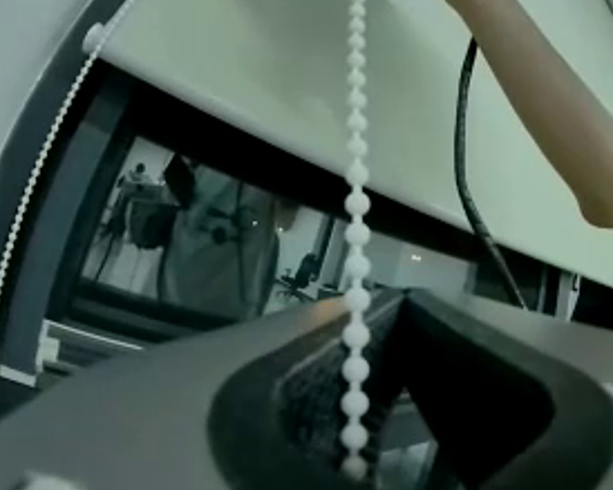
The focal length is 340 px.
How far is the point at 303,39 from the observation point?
25.3 centimetres

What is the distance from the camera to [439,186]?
34.0 cm

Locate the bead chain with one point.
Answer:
(359, 119)

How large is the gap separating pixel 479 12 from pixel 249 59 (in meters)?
0.193

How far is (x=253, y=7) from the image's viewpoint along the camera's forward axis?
231 millimetres

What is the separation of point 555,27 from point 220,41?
0.717m

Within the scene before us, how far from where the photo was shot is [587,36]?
0.579m

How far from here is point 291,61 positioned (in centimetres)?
25.3

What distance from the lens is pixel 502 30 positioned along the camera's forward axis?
7.82 inches

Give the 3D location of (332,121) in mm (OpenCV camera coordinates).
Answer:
(19, -103, 275)

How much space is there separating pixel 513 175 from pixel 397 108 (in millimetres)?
230

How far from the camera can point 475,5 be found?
19.8cm

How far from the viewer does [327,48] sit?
0.263m

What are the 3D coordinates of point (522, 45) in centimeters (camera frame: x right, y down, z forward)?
(16.9, -15.2, 19.8)

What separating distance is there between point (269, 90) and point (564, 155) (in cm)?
25.8
